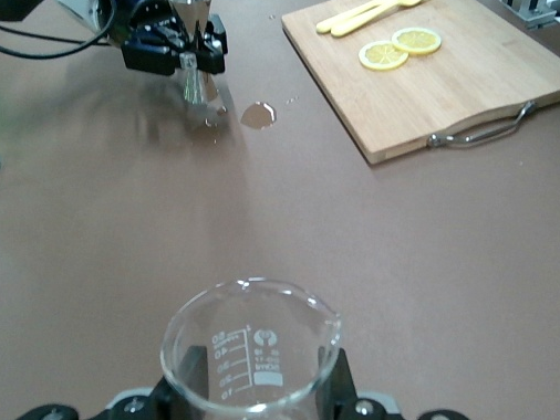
Need depth of the point at (377, 379) from the camera.
A: 19.5 cm B: 13.1 cm C: 29.1 cm
-> C
Need depth of the point at (22, 117) from the camera.
A: 33.6 cm B: 61.8 cm C: 18.3 cm D: 113.6 cm
-> B
Need depth of the point at (69, 312) from the camera.
A: 22.5 cm B: 38.2 cm
-> B
Need depth of the point at (19, 196) from the camera.
A: 74.7 cm B: 50.4 cm
-> B
Need depth of the point at (145, 391) from the camera.
A: 8.5 cm B: 5.8 cm C: 12.5 cm D: 4.0 cm
-> C
Need depth of the point at (377, 191) from the camera.
A: 116.2 cm B: 68.1 cm C: 198.3 cm D: 39.9 cm
-> D
